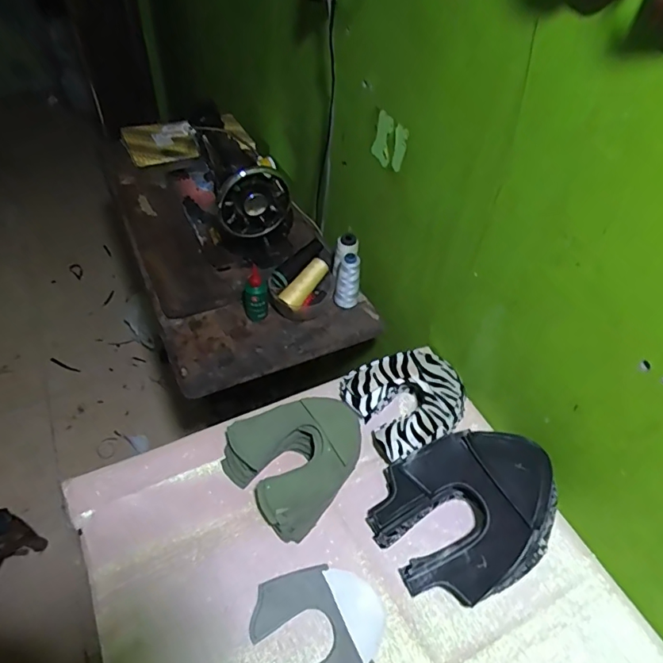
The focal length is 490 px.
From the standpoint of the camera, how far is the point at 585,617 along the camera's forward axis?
62.8cm

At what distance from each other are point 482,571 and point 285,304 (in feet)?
1.74

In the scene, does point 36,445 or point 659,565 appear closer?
point 659,565

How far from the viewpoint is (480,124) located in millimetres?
652

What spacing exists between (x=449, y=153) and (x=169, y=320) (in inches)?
22.60

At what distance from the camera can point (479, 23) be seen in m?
0.60

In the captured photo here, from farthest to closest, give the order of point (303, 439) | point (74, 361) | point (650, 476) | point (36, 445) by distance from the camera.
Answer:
point (74, 361), point (36, 445), point (303, 439), point (650, 476)

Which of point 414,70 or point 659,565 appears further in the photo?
point 414,70

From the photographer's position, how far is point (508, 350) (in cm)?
73.2

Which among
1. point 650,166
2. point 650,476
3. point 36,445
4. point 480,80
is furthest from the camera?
point 36,445

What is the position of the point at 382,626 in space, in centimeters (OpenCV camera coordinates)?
(6.2, 35.8, 60.0)

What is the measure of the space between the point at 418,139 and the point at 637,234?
1.338 feet

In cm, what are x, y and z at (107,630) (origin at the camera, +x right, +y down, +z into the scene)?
(-26.8, 35.7, 59.0)

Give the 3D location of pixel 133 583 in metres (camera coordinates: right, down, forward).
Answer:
(-0.251, 0.319, 0.626)

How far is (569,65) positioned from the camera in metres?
0.50

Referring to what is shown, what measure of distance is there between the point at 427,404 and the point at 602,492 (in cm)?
25.3

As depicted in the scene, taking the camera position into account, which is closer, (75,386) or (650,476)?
(650,476)

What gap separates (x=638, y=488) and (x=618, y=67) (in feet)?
1.52

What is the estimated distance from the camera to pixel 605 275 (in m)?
0.54

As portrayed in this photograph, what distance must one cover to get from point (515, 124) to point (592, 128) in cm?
10.7

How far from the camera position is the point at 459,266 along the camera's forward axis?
77.7 cm

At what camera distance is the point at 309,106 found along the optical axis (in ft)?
3.79

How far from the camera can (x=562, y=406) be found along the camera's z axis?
65.1 centimetres
